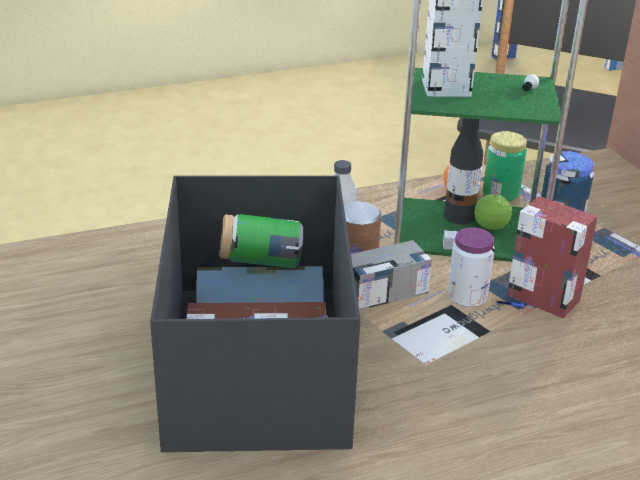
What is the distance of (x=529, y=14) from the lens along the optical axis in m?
2.875

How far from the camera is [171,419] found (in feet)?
4.191

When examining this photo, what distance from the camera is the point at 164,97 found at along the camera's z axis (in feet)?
12.908

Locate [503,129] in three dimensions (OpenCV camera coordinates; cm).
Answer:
(50.8, -30.6, 268.3)

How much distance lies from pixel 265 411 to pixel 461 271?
0.459m

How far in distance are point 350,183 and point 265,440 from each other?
54.2 cm

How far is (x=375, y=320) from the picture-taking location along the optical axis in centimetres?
157.4

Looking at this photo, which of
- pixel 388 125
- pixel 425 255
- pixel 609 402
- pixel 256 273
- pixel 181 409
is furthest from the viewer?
pixel 388 125

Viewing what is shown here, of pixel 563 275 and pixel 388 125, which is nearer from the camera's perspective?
pixel 563 275

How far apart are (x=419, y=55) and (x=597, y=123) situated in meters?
1.784

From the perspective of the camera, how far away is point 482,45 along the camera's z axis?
4543 mm

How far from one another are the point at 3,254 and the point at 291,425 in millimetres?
703

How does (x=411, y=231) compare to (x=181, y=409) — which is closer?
(x=181, y=409)

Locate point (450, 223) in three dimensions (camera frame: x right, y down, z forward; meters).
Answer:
(0.247, -0.031, 1.830)

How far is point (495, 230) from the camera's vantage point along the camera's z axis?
5.948 feet

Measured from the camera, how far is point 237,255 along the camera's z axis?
4.839 ft

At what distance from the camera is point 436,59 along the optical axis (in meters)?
1.621
